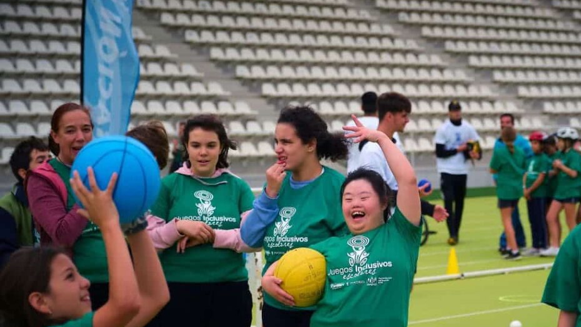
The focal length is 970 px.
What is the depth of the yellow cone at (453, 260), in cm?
1265.6
